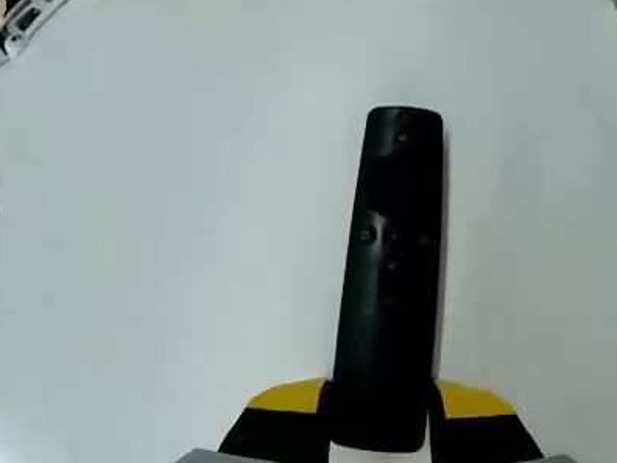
Seen from the camera, point (x=519, y=53) lies at a depth of 16.1cm.
From the lens, point (x=360, y=215) is about 12.5cm away.
Depth-wise, of point (x=147, y=63) and point (x=285, y=77), the nearer is point (x=285, y=77).
Seen from the camera, point (x=293, y=137) lies at a depth of 16.9cm.
Measured from the camera, point (x=236, y=91) is 18.9cm away.
